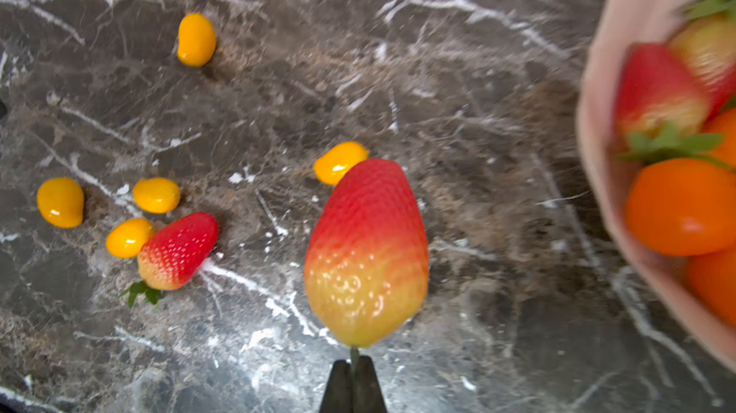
Prompt: If each half of the frame held a separate inventory, which half's inventory, right or left, would be missing the red-and-yellow strawberry seen at column 172, row 255? Answer in JSON.
Response: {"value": "right"}

Prompt: Which side edge, left or right, could the red-and-yellow strawberry seen at column 172, row 255 reach only after the longer sideways trip? Answer in JSON.
Response: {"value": "right"}

